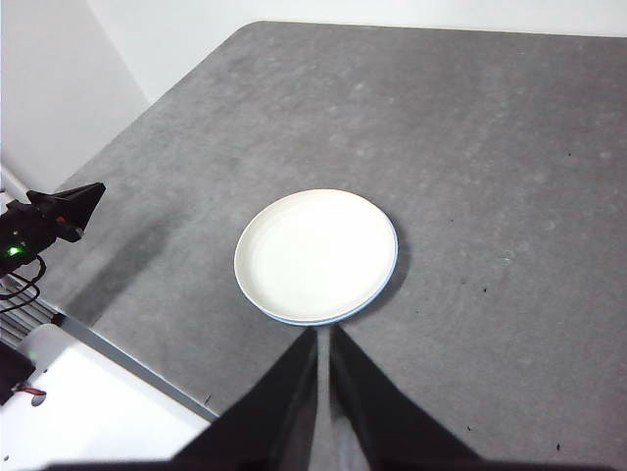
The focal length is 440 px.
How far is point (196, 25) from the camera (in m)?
1.178
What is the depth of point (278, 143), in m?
0.742
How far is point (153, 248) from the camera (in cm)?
66.1
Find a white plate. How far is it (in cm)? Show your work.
Location: (316, 254)
Edge pixels: (234, 257), (396, 257)
Apparent span = 396 - 234 = 162 px
Actual span: about 20.9 cm
Distance = focal length * actual span / apparent span = 440 * 20.9 / 162 = 56.8 cm
